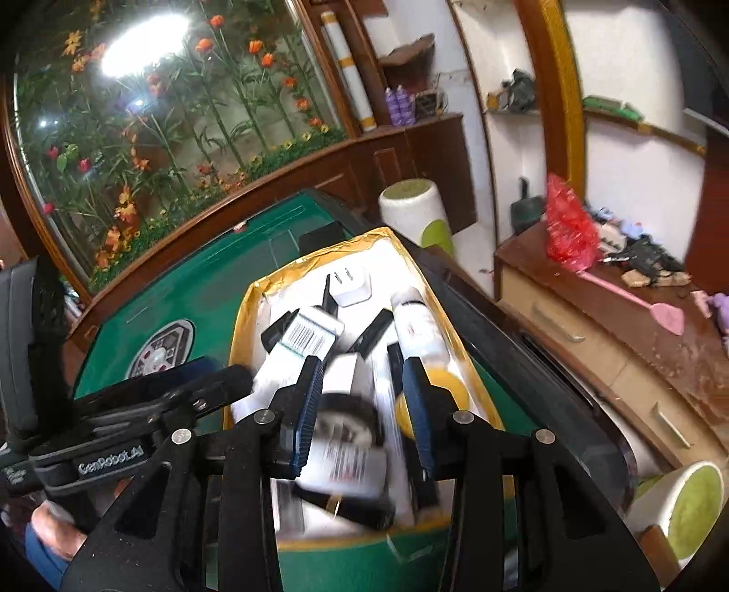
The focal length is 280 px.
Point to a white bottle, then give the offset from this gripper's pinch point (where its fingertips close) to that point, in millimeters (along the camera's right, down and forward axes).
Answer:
[417,328], offset (42, -13, 81)

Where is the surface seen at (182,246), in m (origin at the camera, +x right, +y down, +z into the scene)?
(-0.898, -0.257, 1.193)

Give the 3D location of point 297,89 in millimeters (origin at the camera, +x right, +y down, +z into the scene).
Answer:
(-326, -1075, 1138)

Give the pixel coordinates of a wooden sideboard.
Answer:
(638,328)

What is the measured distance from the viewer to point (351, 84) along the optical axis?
1.235 m

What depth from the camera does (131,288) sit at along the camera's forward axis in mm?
1148

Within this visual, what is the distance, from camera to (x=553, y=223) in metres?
0.740

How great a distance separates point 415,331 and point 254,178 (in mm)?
1355

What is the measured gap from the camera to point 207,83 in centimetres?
92.4

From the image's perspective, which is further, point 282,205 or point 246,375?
point 282,205

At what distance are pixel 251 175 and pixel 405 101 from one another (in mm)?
865

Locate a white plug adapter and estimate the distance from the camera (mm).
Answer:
[348, 287], 294 mm

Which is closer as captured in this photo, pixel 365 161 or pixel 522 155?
pixel 522 155

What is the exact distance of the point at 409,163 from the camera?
1342mm

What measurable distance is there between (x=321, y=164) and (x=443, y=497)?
1436 mm

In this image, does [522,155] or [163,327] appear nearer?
[163,327]

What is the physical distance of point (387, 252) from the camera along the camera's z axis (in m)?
0.324

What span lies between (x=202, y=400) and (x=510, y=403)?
0.203m

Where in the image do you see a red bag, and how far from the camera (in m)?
[569, 227], 0.712 m

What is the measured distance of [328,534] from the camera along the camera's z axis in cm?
13.6

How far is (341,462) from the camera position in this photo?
0.480 feet

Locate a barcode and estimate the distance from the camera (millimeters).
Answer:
(302, 338), 193 millimeters
